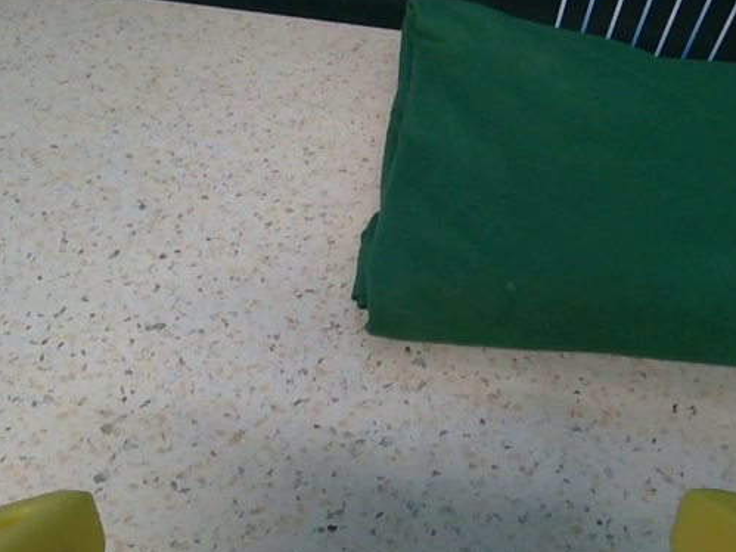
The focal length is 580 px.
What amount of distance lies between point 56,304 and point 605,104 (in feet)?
0.856

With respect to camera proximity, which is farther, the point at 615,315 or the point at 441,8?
the point at 441,8

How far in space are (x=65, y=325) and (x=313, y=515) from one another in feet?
0.398

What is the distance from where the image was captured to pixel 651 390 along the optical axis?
0.692 feet

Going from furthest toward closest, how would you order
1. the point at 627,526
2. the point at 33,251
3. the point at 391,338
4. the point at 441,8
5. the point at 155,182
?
the point at 441,8
the point at 155,182
the point at 33,251
the point at 391,338
the point at 627,526

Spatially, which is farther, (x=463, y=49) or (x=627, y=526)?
(x=463, y=49)

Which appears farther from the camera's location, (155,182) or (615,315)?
(155,182)

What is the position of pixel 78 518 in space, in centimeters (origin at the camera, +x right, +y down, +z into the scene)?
(-4.5, 3.7, 8.7)

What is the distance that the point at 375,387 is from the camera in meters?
0.206

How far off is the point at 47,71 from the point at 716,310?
37.0 centimetres

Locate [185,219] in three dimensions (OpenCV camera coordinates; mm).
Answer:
(-83, -25, 264)

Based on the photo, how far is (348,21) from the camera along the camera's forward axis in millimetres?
439

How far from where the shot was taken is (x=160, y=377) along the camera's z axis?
0.205 metres

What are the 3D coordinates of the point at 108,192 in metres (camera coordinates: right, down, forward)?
(-0.122, -0.039, 0.274)

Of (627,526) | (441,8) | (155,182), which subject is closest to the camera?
(627,526)

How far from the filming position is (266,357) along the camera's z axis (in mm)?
213

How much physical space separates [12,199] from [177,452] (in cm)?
16.0

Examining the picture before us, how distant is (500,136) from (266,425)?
0.528ft

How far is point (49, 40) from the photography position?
0.375 m

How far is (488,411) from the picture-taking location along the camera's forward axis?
7.93 inches

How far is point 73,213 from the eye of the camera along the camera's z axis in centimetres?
26.3

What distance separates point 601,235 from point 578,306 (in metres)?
0.036

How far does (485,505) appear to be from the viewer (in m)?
0.177
